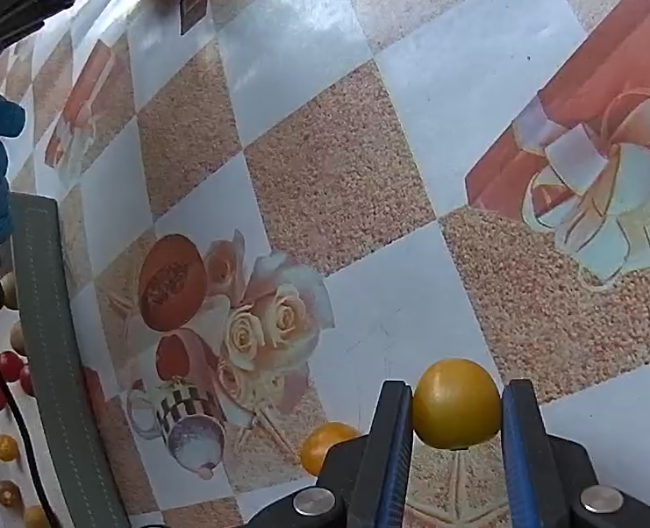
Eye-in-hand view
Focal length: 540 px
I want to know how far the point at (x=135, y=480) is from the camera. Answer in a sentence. I'd say 264 mm.
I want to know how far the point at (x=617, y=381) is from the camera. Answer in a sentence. I'd say 128 mm.
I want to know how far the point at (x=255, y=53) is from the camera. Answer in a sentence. I'd say 214 mm.
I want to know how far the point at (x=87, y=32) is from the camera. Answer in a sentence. I'd say 317 mm.
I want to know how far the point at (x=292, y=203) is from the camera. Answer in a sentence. I'd say 198 mm.
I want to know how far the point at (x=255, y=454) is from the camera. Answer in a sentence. I'd say 208 mm.
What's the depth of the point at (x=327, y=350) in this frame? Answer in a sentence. The point at (x=327, y=350) sits about 186 mm away.
